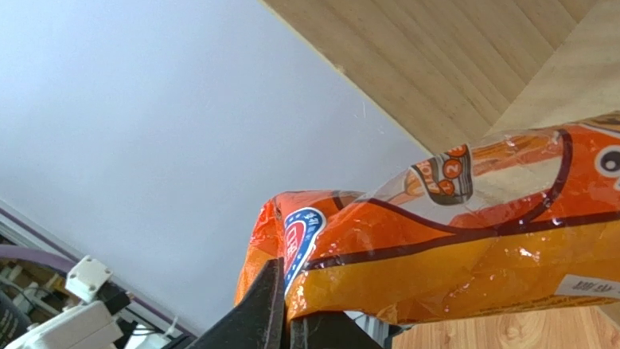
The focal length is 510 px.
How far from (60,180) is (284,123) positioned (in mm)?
344

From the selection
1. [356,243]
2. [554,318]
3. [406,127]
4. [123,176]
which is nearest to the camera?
[356,243]

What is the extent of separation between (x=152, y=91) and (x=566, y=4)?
41.6 cm

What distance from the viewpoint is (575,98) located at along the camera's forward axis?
301 mm

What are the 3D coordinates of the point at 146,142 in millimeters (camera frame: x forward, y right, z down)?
(625, -200, -39)

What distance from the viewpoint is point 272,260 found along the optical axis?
13.1cm

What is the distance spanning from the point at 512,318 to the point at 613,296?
44.3cm

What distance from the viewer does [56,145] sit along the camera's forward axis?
2.151ft

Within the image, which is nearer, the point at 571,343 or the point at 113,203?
the point at 571,343

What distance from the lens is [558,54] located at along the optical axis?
1.135 ft

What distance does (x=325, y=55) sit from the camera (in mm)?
316

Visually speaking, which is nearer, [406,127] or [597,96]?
[597,96]

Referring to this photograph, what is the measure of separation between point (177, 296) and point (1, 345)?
0.515 metres

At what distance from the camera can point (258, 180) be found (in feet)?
2.060

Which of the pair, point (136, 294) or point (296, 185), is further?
point (136, 294)

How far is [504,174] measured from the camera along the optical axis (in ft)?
0.390

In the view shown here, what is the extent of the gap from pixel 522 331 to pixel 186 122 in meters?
0.422

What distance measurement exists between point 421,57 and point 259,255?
9.13 inches

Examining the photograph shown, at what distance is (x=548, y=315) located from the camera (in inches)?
19.14

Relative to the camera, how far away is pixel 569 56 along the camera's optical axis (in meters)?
0.335

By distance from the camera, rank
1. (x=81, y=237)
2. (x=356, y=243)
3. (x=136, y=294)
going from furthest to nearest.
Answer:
(x=136, y=294)
(x=81, y=237)
(x=356, y=243)

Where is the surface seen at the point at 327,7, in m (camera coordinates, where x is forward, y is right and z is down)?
(0.312, 0.010, -0.098)

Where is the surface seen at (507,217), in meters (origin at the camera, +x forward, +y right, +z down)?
(0.112, 0.043, 0.009)
